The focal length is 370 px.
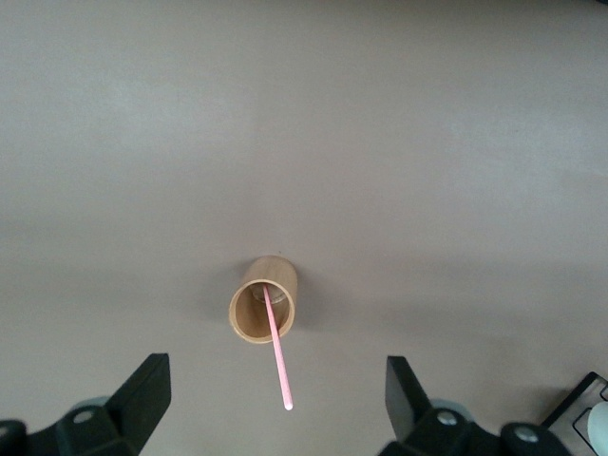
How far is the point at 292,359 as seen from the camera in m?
0.583

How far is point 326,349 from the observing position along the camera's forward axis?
0.580 meters

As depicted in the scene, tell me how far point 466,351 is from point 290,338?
281 mm

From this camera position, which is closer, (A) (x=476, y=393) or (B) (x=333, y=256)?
(B) (x=333, y=256)

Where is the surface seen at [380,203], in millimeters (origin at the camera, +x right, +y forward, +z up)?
(109, 540, 38)

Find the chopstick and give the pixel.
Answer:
(277, 355)

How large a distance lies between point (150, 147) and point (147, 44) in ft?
0.461

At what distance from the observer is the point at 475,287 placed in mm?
561

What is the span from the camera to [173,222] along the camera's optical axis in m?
0.547

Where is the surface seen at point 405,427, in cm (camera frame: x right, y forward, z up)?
(3.2, 11.9, -6.5)

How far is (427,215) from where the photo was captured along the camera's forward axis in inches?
21.35

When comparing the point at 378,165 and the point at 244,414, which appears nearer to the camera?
the point at 378,165

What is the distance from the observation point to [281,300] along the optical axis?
0.533 meters

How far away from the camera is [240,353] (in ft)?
1.913

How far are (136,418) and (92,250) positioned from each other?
1.685 ft

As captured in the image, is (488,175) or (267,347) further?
(267,347)

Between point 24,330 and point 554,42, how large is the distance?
89.5 centimetres

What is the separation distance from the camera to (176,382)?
0.593 meters
